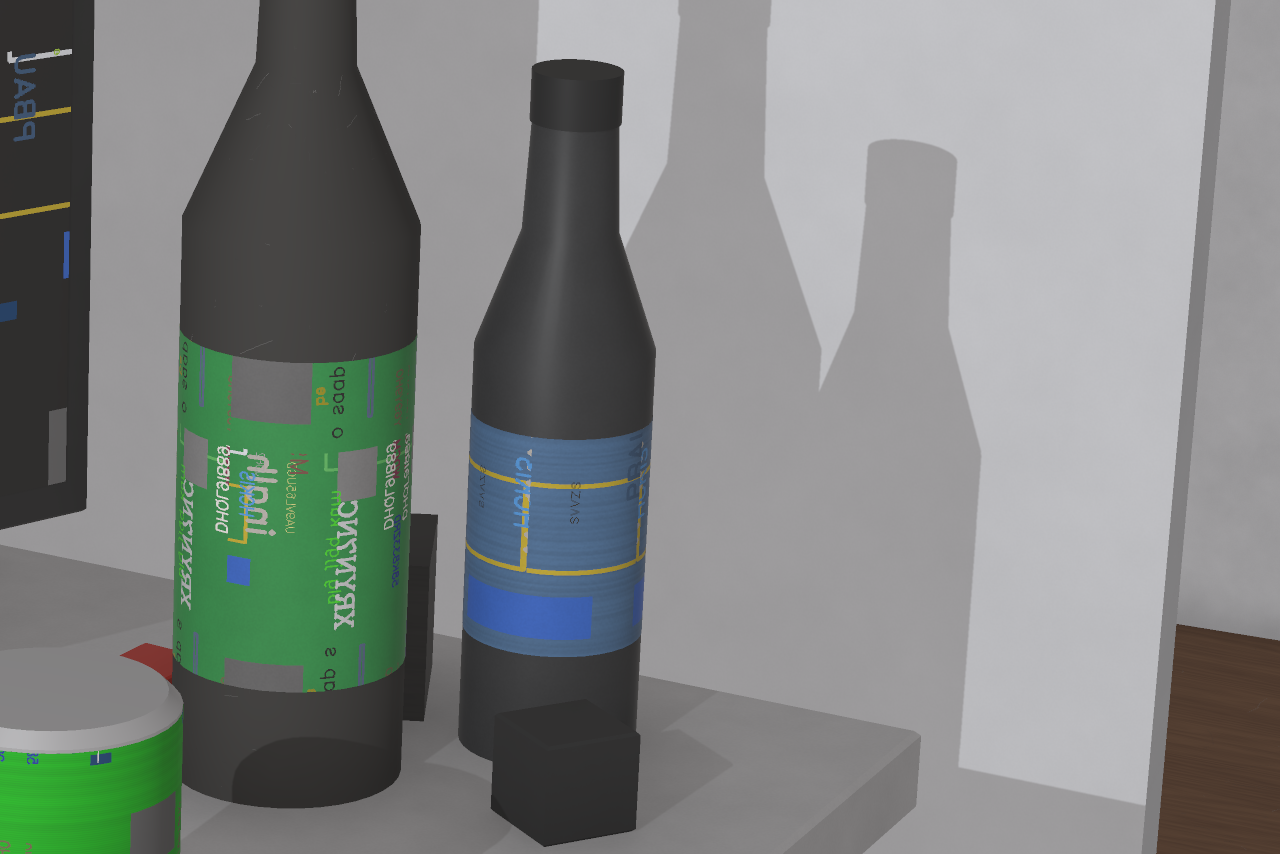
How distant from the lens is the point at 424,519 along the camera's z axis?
65.20 inches

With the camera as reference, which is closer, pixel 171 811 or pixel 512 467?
pixel 171 811

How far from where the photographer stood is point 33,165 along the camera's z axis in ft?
4.909

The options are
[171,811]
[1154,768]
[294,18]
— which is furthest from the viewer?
[1154,768]

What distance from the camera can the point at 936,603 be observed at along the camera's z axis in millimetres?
1893

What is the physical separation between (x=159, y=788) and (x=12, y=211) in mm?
251

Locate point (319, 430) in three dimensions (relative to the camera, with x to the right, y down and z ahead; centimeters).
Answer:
(-10.1, 0.1, 150.8)

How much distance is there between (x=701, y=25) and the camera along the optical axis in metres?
1.871

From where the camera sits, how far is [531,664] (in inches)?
62.11

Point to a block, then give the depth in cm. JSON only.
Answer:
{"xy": [565, 772], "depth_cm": 151.9}

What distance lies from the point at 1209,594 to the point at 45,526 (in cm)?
191.1

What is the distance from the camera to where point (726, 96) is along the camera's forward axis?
1.875 metres

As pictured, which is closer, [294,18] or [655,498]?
[294,18]

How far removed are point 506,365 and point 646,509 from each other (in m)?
0.073

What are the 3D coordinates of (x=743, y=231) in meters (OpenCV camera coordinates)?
(0.041, -0.077, 1.887)

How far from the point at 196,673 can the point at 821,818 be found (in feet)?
0.685

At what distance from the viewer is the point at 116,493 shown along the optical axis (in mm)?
2041

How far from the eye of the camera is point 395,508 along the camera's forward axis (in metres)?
1.536
